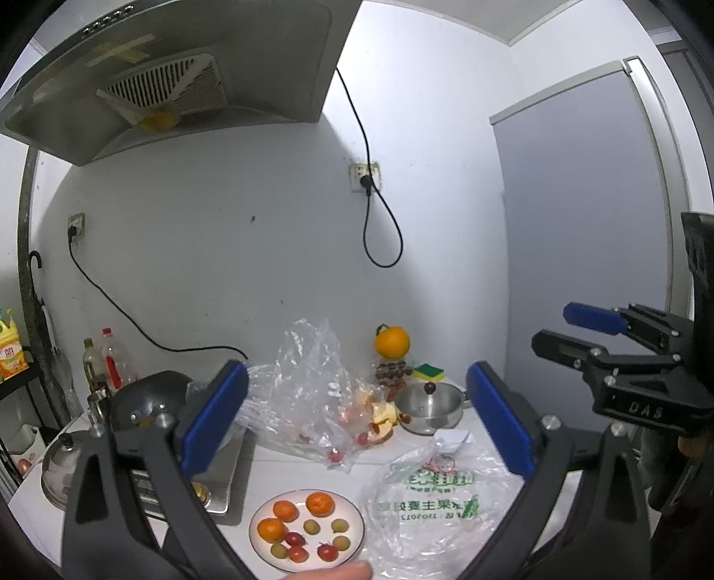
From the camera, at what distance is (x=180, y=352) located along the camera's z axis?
678 millimetres

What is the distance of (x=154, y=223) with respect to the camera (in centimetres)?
62.7

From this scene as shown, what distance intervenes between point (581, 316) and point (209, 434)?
24.5 centimetres

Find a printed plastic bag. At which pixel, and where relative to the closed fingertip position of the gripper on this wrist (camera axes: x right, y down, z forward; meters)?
[440,495], offset (0.149, 0.327, 0.227)

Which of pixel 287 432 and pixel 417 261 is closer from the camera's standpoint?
pixel 287 432

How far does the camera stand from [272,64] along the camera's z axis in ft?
1.40

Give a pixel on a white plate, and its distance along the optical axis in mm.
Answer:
[353, 520], 311 mm

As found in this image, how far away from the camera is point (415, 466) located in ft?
1.35

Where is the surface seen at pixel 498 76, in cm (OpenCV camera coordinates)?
(69.0, -101.6, 87.5)

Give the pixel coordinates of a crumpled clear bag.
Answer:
[321, 393]

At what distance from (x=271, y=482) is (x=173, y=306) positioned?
0.55 meters

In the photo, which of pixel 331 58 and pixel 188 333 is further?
pixel 188 333

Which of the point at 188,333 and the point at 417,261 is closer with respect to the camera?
the point at 188,333

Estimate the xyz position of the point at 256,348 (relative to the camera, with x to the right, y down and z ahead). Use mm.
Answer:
(-282, 174, 740)

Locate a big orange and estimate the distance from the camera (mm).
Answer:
(392, 341), 701 mm

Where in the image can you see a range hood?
(170, 76)

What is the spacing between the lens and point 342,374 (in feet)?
1.82

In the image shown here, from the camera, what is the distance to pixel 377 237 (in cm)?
79.9

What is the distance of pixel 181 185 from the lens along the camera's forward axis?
2.092 feet

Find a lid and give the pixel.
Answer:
(63, 464)

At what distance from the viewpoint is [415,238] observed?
82.9 cm

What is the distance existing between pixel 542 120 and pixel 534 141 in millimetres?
66

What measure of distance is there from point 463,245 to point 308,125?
0.64 meters
